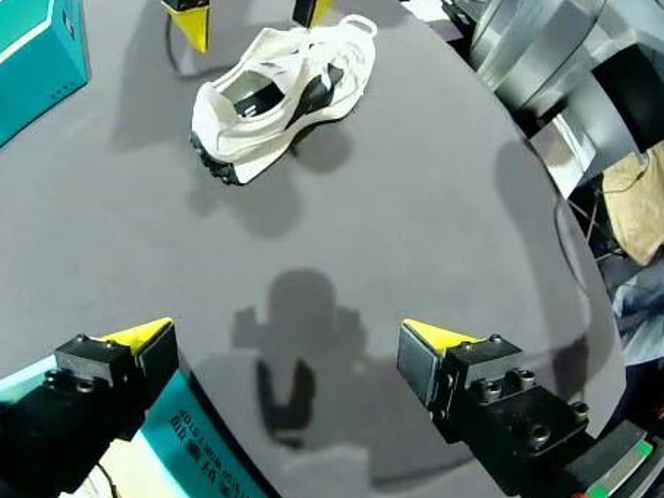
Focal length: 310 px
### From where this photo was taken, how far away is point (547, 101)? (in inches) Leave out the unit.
25.3

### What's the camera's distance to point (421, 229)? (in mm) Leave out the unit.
366

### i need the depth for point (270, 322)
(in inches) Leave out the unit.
12.4

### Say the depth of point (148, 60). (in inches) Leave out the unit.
13.8

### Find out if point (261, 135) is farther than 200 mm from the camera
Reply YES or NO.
YES

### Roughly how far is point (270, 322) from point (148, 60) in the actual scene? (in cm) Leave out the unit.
42.6

